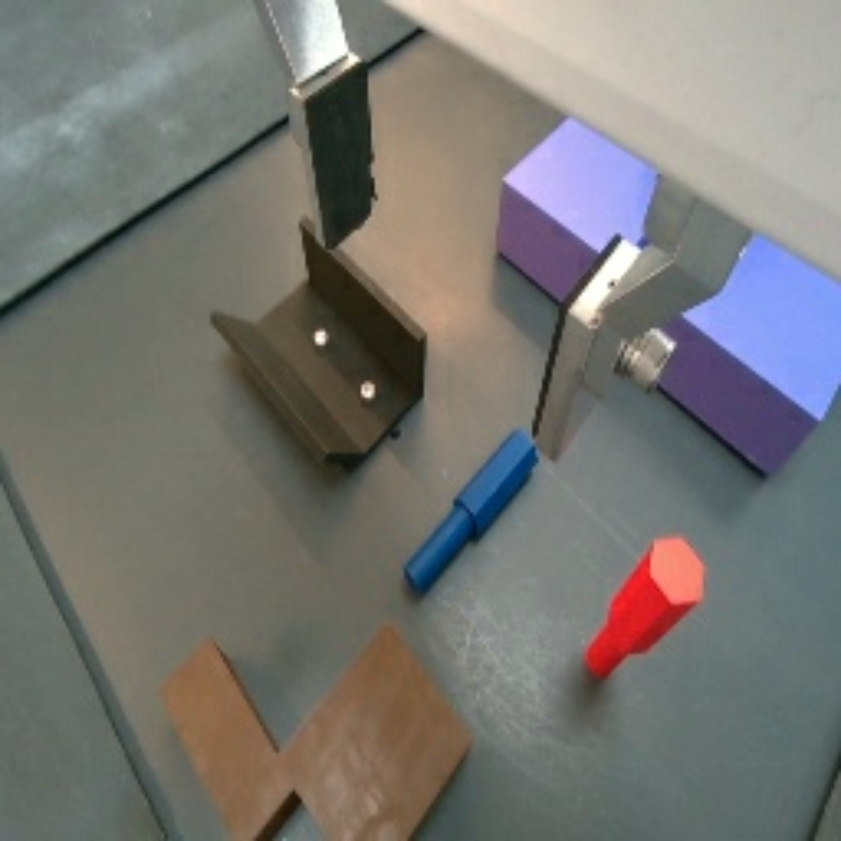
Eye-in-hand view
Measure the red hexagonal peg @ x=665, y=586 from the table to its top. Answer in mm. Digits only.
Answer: 100
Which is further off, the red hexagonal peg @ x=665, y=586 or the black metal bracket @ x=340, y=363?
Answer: black metal bracket
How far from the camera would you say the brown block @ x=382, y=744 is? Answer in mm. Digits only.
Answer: 238
